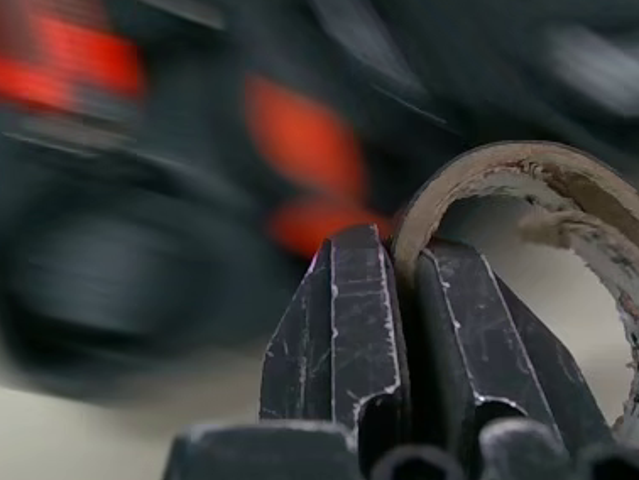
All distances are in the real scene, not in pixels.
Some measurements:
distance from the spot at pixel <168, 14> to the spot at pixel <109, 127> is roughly 0.040 metres
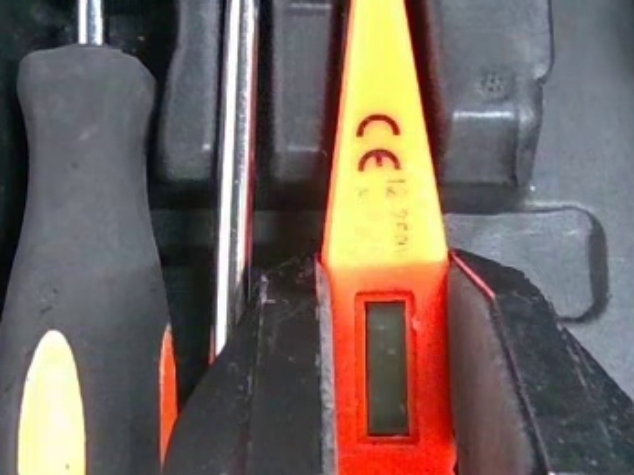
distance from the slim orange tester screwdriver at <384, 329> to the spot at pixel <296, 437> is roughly 0.031 metres
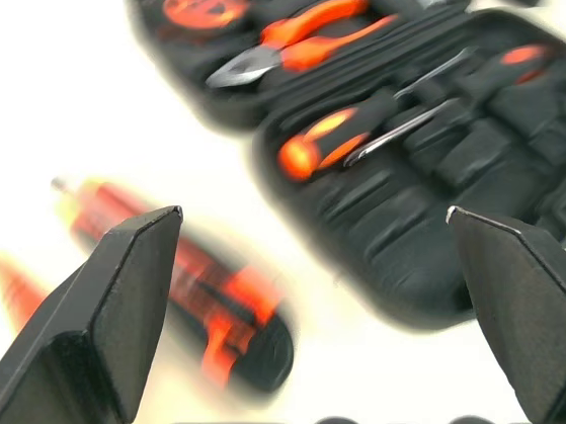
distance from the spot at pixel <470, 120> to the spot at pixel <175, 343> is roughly 0.204 metres
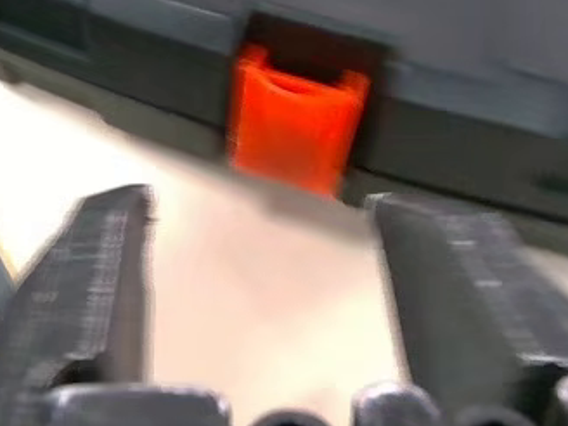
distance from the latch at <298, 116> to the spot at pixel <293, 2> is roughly 0.027 metres
